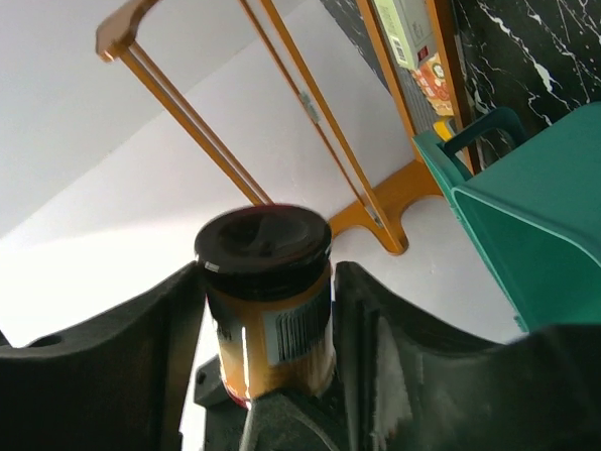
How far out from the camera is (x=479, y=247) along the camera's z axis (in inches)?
14.40

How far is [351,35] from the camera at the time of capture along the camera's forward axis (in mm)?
705

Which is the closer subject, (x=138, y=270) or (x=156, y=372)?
(x=156, y=372)

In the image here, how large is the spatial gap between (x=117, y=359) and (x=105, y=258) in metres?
0.83

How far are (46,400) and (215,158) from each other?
1.416ft

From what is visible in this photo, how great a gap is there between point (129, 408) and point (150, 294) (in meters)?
0.03

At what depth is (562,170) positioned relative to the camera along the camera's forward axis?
274mm

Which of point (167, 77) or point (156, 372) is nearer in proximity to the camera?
point (156, 372)

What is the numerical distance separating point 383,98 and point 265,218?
66.6 cm

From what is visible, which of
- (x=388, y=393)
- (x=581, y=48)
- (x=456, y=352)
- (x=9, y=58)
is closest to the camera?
(x=456, y=352)

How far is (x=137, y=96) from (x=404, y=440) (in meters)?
0.76

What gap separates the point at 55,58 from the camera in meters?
0.53

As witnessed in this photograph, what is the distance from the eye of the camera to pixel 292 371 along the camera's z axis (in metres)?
0.13

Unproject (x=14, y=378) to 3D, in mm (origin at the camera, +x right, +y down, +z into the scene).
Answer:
(-33, 18, 45)

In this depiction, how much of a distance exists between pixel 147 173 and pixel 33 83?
10.97 inches

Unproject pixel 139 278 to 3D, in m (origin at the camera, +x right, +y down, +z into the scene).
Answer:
(-0.331, 0.110, 0.808)

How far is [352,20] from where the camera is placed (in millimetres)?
653

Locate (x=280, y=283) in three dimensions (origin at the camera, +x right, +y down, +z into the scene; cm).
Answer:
(-0.6, 1.7, 11.8)

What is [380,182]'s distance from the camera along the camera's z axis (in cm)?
74.8

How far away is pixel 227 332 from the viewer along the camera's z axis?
0.427 feet

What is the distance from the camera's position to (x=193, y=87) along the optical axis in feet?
2.57

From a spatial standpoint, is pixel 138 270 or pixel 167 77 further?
pixel 138 270

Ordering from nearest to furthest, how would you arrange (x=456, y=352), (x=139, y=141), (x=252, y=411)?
(x=456, y=352) < (x=252, y=411) < (x=139, y=141)
